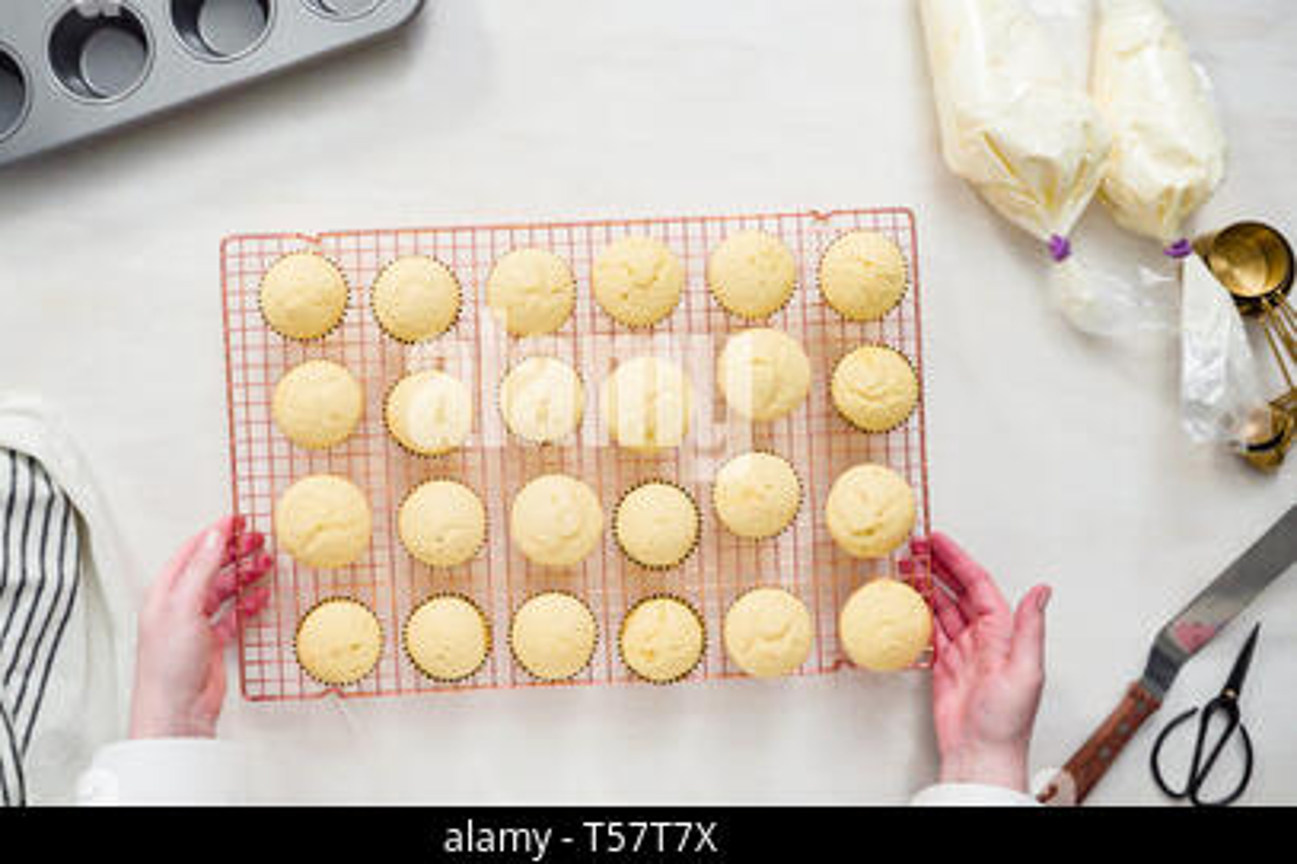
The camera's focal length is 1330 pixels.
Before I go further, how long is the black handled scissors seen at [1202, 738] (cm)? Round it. 13 cm.
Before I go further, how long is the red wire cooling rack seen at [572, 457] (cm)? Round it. 46 cm.
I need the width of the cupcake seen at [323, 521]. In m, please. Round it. 0.06 m.
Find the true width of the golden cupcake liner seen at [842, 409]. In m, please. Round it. 0.06 m.
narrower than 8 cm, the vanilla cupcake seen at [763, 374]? Yes.
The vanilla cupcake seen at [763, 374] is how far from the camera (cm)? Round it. 81 cm.
